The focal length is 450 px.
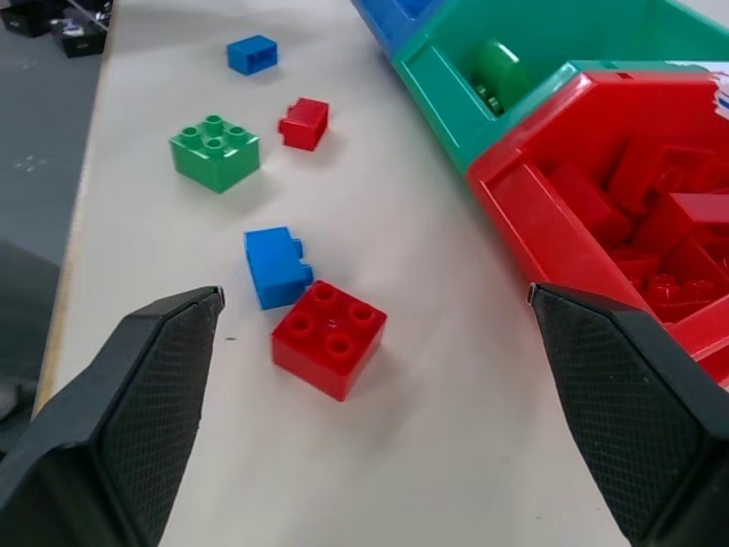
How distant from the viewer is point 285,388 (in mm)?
165

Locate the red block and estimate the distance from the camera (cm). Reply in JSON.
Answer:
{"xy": [328, 337], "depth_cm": 15.5}

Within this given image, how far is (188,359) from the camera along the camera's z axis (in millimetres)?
82

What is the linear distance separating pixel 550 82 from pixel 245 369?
0.178 metres

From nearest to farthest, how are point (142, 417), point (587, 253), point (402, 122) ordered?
point (142, 417) → point (587, 253) → point (402, 122)

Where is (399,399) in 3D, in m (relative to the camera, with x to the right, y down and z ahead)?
(0.015, 0.047, 0.165)

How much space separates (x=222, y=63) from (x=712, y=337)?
32.7 cm

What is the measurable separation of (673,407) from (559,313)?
32 mm

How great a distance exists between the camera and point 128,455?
60 mm

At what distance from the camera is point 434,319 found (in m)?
0.189

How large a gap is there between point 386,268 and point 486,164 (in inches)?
2.61

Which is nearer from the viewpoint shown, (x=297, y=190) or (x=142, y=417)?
(x=142, y=417)

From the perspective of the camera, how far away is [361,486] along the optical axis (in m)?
0.144

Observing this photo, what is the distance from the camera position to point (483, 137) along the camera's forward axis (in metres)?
0.215

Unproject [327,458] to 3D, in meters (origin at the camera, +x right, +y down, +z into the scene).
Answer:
(-0.010, 0.062, 0.149)

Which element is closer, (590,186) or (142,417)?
(142,417)

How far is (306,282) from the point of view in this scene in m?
0.183

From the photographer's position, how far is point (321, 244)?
0.215m
